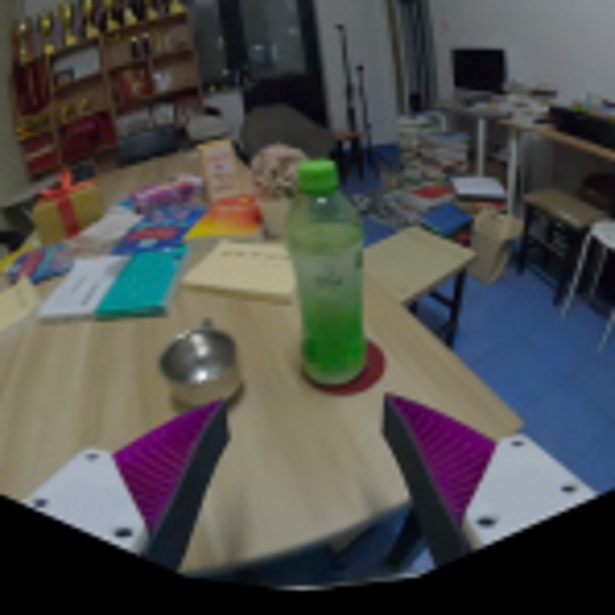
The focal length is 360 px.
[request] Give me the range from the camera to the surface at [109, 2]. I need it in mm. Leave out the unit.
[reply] 1793
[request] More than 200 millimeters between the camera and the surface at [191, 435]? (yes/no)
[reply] No.
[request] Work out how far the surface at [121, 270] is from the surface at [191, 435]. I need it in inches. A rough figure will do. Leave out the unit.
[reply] 22
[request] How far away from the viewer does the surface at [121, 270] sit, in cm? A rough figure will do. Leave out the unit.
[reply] 59
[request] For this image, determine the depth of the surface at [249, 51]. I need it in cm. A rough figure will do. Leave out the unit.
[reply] 267
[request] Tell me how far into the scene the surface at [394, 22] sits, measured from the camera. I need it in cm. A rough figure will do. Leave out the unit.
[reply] 276
